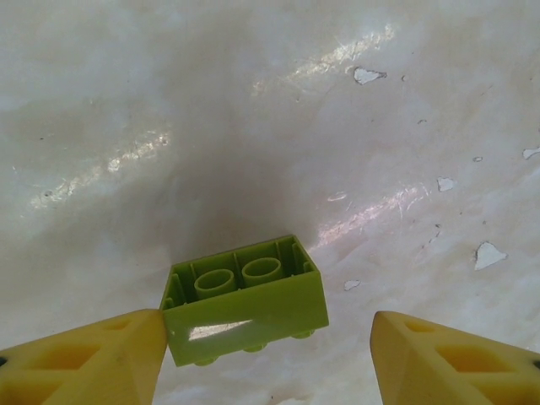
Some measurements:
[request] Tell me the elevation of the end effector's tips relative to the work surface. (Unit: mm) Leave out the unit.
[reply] 36
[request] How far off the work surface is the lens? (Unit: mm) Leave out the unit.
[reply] 115
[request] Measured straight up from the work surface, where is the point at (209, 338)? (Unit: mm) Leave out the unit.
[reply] 32
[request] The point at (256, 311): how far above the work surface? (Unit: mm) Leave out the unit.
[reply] 32
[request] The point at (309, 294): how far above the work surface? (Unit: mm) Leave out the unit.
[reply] 33
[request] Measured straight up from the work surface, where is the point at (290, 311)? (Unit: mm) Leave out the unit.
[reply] 33
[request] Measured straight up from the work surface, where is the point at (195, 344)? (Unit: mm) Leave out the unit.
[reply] 32
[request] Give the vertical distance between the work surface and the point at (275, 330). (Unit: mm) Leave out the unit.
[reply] 33
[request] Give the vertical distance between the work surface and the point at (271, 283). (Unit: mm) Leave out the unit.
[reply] 30
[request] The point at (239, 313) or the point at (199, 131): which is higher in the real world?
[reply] point at (239, 313)
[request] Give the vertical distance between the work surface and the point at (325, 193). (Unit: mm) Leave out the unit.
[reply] 0
